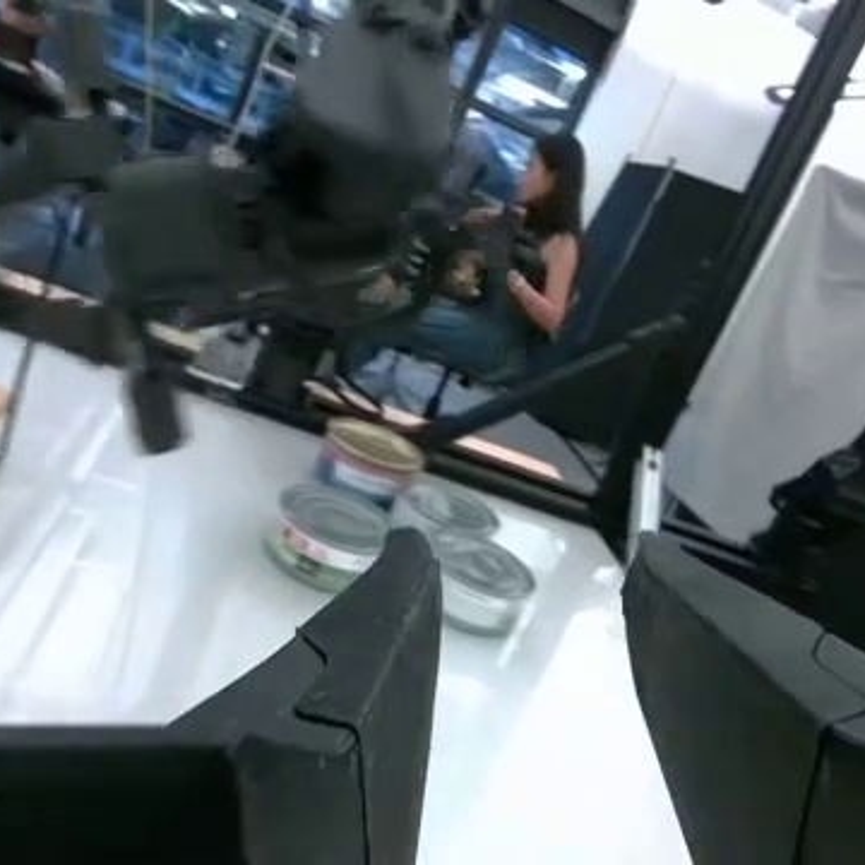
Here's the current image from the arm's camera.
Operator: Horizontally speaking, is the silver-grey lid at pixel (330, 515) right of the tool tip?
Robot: No.
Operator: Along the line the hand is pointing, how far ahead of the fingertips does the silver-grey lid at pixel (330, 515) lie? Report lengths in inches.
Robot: Around 15.3 inches.
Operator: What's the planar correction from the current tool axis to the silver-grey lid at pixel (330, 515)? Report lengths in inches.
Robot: Left by 3.9 inches / down by 6.9 inches.
